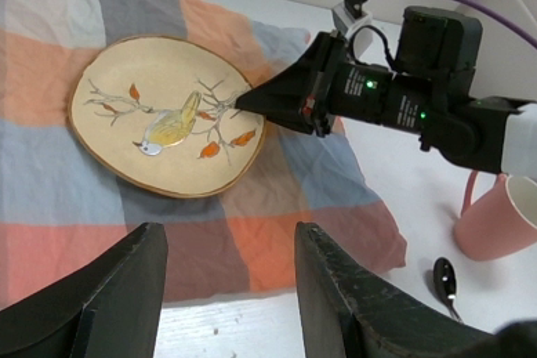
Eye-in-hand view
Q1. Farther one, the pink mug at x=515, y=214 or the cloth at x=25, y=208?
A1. pink mug

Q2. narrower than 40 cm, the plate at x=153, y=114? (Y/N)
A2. Y.

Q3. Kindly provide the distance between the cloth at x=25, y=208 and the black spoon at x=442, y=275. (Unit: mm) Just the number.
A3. 456

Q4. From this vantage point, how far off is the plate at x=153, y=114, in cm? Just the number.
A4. 56.3

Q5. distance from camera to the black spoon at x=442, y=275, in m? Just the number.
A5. 0.624

